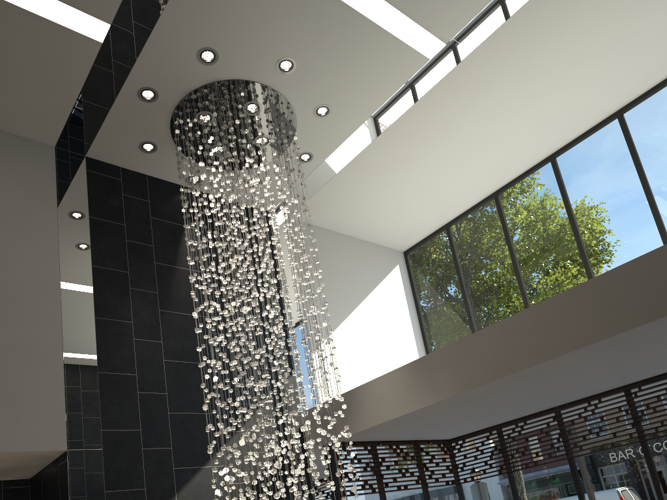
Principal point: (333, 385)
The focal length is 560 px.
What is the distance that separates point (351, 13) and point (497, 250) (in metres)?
3.89

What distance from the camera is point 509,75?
5.79 m

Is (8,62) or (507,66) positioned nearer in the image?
(8,62)

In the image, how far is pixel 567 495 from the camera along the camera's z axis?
22.5 feet

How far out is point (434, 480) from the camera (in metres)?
7.83

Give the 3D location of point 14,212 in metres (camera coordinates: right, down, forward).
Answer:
(-2.96, -1.60, 5.22)

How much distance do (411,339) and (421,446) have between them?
5.55ft

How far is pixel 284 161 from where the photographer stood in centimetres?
597

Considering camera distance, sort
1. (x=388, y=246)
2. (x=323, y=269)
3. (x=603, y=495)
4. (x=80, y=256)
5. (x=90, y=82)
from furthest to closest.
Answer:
(x=388, y=246)
(x=323, y=269)
(x=603, y=495)
(x=80, y=256)
(x=90, y=82)

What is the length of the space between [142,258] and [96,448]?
6.98 feet

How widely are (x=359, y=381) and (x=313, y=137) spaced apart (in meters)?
3.03

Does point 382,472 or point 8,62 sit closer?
point 8,62

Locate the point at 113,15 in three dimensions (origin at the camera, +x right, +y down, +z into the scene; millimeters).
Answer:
(-1755, -2943, 4471)

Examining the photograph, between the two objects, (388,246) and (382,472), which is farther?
(388,246)

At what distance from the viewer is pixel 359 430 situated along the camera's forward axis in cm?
635

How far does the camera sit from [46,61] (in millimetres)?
4761

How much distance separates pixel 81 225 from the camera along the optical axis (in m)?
5.61

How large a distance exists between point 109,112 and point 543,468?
6.30 metres

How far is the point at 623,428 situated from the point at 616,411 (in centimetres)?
21

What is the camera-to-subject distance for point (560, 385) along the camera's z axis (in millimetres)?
5730

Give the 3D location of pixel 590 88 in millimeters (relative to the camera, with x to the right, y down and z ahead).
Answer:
(2831, -3263, 6188)

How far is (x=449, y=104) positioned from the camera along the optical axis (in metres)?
6.05

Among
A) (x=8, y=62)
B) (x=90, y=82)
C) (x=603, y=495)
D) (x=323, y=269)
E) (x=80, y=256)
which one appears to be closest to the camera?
(x=8, y=62)
